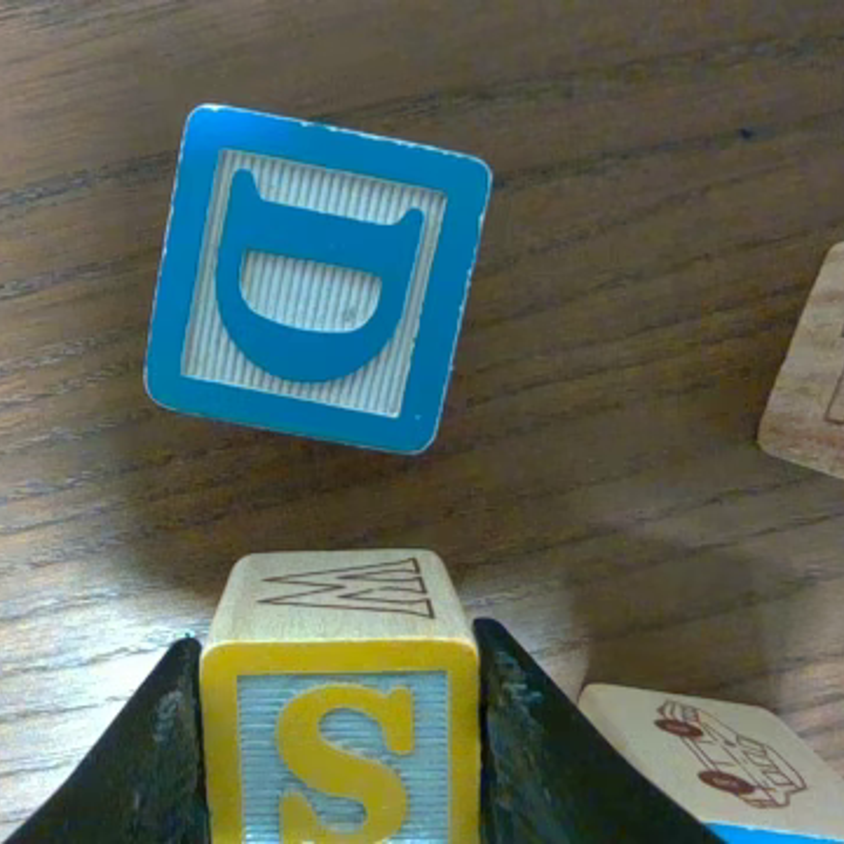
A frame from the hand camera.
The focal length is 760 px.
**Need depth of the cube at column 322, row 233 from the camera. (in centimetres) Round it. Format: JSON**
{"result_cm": 7}

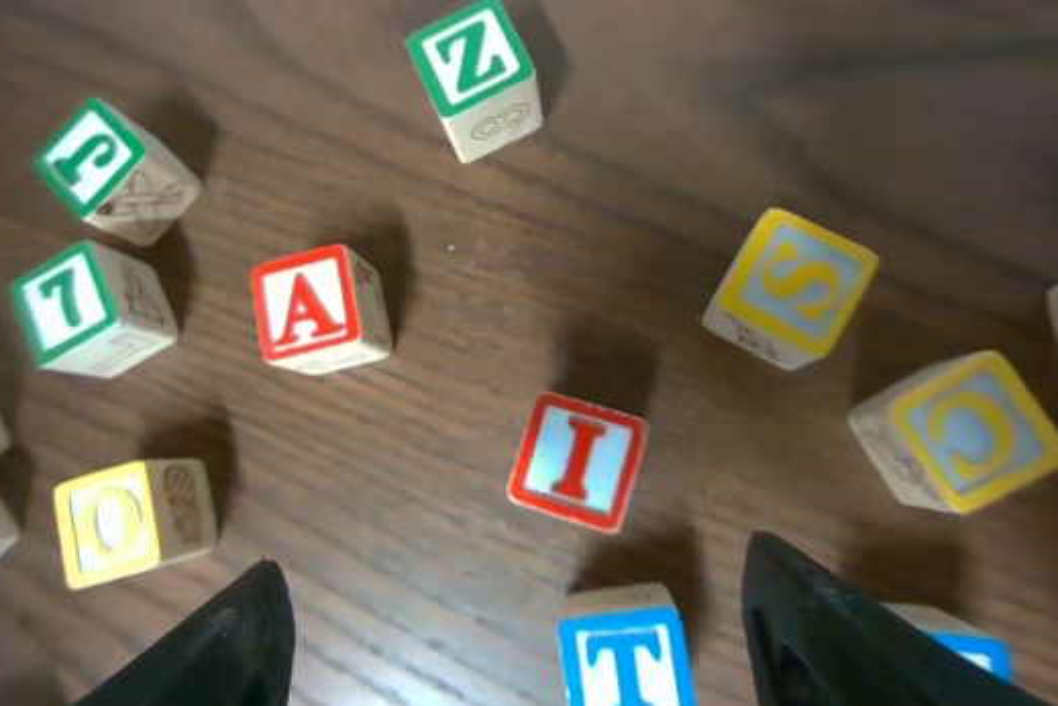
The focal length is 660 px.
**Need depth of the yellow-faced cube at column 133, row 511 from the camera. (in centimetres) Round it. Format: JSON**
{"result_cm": 18}

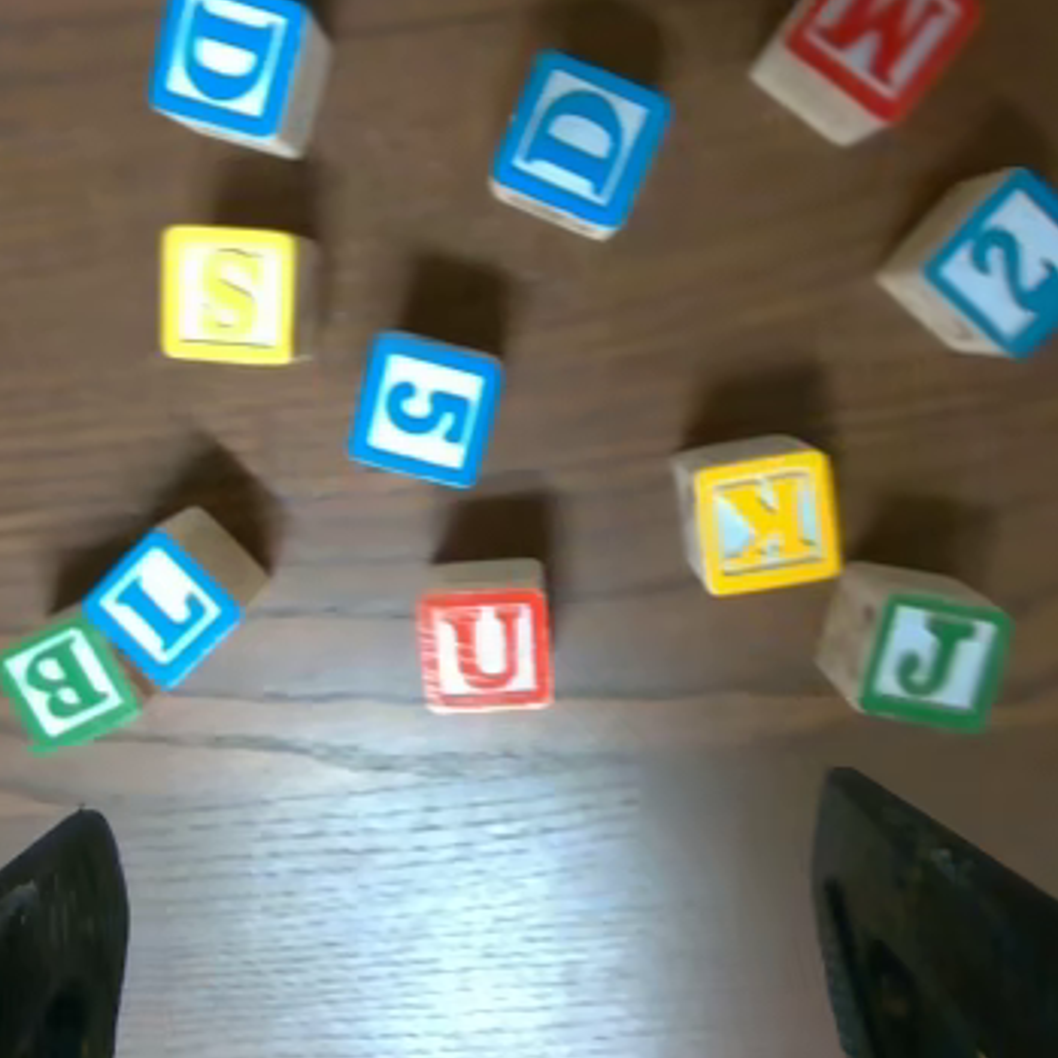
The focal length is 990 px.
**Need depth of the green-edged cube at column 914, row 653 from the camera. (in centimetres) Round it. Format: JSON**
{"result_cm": 23}

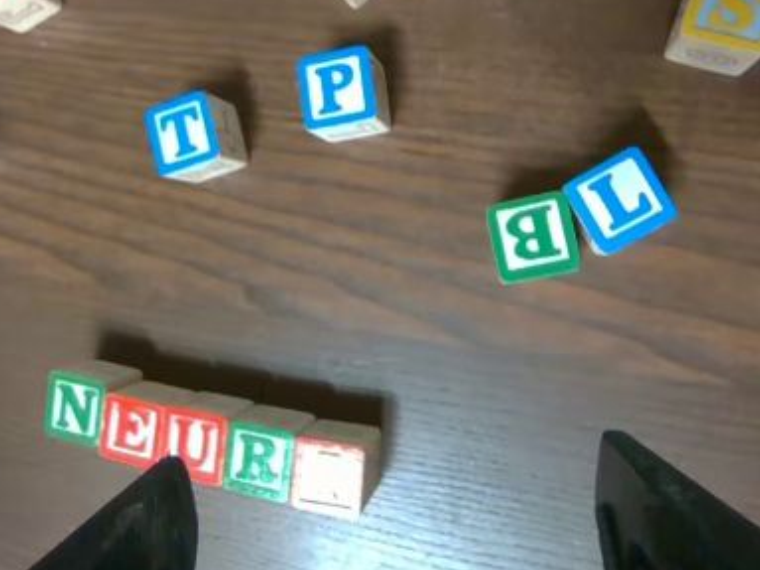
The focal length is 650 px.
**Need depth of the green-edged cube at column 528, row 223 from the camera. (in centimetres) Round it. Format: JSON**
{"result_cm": 24}

